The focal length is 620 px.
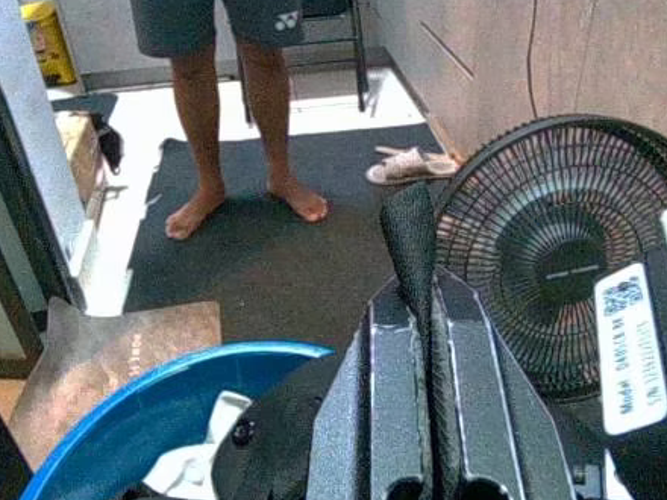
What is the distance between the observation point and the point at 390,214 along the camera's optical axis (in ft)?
0.35

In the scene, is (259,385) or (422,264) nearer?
(422,264)

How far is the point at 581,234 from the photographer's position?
65.6 centimetres

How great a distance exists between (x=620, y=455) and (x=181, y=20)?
1.28m

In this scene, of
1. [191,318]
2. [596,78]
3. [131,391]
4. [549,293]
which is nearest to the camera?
[131,391]

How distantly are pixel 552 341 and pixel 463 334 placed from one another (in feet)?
2.14

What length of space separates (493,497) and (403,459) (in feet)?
0.04

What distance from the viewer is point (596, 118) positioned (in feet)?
2.06

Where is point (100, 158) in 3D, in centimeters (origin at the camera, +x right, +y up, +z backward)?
(-59.4, 23.4, -156.2)

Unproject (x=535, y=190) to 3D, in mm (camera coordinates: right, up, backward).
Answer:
(213, 63, -644)

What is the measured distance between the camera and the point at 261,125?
4.803 feet

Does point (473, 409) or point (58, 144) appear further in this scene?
point (58, 144)

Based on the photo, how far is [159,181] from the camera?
1.65m

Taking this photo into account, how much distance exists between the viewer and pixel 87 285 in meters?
1.29

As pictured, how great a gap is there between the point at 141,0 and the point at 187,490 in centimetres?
101.1

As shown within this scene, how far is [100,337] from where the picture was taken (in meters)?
1.20

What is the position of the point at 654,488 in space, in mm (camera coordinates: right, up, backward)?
(52, -38, -101)

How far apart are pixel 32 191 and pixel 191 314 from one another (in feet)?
1.23

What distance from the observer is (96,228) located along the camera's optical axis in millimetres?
1381

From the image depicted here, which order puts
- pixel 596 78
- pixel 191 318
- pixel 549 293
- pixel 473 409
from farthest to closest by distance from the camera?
pixel 191 318, pixel 596 78, pixel 549 293, pixel 473 409

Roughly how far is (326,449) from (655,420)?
5.2 centimetres

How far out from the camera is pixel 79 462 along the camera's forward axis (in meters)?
0.47

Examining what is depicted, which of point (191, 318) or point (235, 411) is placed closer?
point (235, 411)
